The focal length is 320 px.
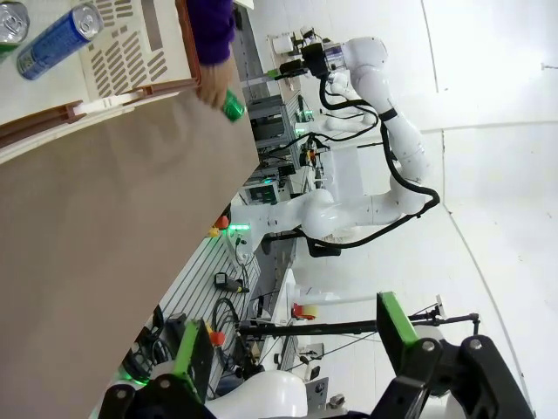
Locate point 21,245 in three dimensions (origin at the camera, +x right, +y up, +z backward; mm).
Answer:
(-268, -31, -258)

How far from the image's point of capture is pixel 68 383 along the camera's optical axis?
0.28 metres

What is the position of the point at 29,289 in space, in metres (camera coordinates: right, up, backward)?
(-0.263, -0.079, -0.261)

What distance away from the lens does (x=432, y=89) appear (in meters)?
2.92

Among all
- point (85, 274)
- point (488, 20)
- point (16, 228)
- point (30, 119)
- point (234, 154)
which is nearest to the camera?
point (30, 119)

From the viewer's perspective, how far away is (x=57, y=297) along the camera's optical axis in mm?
300

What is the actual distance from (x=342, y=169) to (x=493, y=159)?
221.2 cm

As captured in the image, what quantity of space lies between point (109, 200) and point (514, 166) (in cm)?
410.6

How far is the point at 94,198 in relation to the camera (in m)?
0.38

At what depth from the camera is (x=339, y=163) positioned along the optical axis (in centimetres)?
232.8

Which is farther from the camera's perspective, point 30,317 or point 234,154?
point 234,154

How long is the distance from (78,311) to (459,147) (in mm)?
3786

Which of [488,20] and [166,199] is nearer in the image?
[166,199]

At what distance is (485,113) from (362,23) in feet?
5.46

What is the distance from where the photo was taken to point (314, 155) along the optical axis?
7.389 feet

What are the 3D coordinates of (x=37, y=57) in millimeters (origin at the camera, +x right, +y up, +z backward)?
(-247, 166, -234)

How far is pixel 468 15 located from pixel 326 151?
7.374ft

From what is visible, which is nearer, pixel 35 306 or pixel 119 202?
pixel 35 306

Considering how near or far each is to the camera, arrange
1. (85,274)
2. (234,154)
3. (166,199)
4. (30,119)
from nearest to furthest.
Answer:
(30,119) < (85,274) < (166,199) < (234,154)

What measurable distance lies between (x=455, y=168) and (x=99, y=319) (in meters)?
3.82

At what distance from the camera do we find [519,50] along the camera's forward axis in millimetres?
2323

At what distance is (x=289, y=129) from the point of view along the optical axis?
184.2cm

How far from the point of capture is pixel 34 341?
0.25 metres
